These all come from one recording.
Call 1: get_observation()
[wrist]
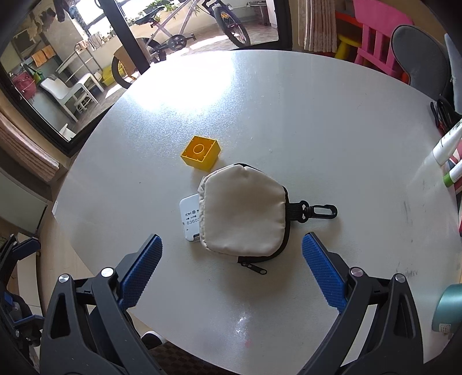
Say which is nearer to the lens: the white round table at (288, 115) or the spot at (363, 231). The spot at (363, 231)
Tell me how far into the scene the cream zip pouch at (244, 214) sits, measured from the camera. Around 14.6cm
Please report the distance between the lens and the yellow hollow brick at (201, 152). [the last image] Around 18.9cm
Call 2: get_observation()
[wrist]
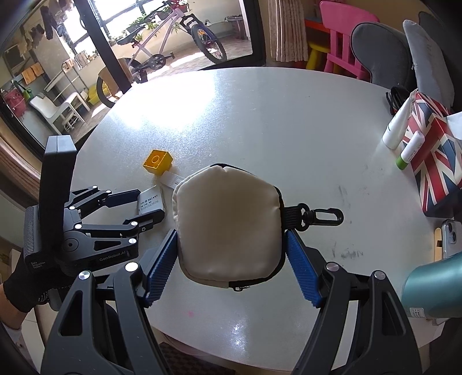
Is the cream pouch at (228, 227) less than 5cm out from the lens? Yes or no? No
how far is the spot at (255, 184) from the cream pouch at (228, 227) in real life Around 3.4cm
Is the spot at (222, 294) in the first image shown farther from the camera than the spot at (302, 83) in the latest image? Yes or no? No
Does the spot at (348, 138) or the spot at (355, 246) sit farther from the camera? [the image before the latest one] The spot at (348, 138)
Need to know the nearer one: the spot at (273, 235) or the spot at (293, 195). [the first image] The spot at (273, 235)
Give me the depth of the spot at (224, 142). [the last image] Around 25.6cm
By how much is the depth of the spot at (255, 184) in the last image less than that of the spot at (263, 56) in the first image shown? 18.8cm
